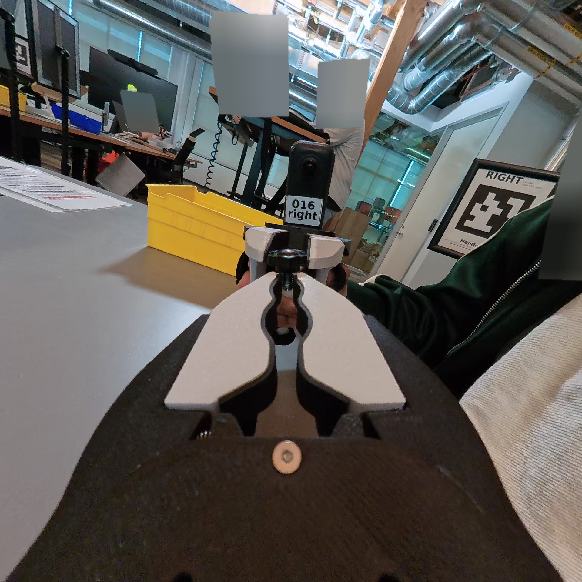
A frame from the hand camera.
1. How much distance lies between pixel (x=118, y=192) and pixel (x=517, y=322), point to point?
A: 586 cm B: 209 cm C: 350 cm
C
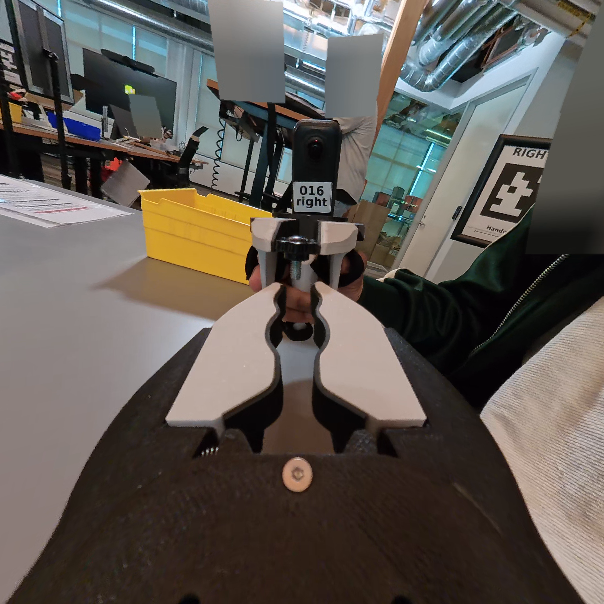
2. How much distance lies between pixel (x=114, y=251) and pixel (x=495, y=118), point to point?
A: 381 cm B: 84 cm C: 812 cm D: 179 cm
A
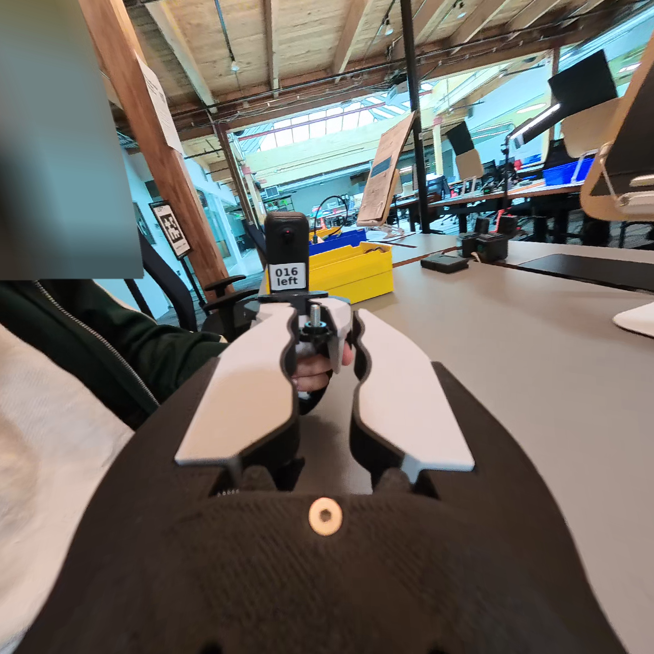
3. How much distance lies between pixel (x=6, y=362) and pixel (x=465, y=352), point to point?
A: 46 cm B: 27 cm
A
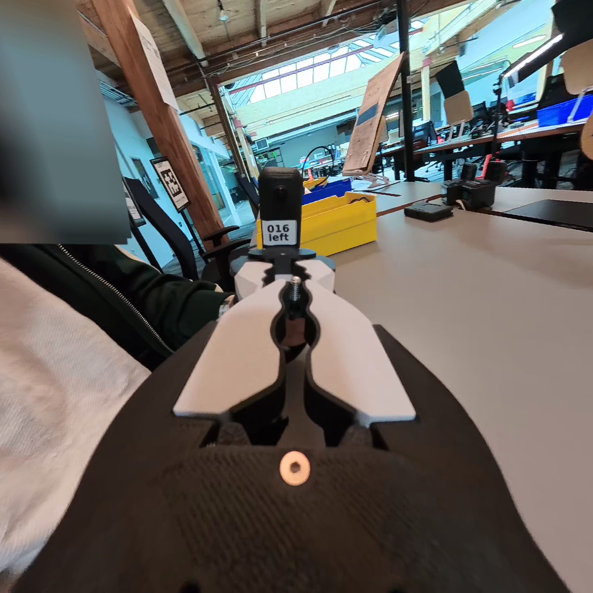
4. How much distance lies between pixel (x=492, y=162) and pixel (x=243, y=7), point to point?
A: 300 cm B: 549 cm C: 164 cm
B
